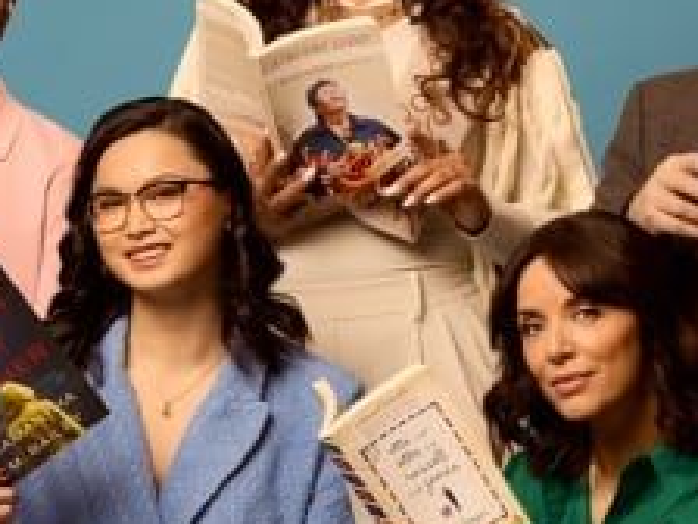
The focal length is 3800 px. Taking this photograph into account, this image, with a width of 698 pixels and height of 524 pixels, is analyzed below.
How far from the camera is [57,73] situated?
6378mm

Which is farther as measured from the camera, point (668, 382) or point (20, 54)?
point (20, 54)

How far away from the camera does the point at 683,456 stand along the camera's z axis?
4.56 meters

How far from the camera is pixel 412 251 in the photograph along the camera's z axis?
5.03m

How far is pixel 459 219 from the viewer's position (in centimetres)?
493

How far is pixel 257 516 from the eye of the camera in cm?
466

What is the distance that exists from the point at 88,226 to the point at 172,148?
15cm

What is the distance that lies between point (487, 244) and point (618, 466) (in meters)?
0.48

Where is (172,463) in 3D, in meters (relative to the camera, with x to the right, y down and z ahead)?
(-0.22, 0.25, 4.69)

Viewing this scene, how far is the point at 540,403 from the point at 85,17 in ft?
6.44

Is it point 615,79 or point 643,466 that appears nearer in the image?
point 643,466

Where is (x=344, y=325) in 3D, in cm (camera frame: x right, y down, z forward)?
(-1, 8, 503)

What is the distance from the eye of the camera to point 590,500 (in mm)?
4615

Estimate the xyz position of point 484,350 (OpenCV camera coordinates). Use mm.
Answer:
(179, 117, 5011)

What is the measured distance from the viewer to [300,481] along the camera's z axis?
4688 millimetres

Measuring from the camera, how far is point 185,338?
477cm

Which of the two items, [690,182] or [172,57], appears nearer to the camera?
[690,182]

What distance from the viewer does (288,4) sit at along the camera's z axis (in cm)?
507

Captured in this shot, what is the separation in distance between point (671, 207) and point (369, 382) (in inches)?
22.8

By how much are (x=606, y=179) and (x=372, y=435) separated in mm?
780

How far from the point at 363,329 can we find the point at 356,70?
404mm
